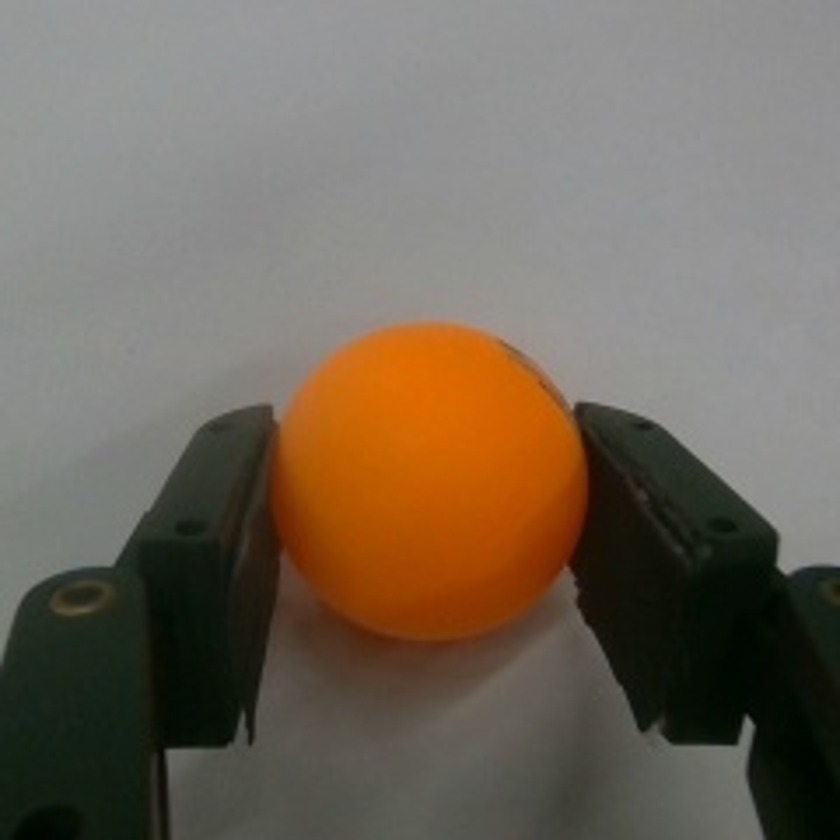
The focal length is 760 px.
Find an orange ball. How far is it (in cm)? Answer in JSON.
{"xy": [428, 463], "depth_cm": 7.1}
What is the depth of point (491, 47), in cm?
16.5
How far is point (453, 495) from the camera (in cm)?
7.1
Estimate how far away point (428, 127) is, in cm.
15.4
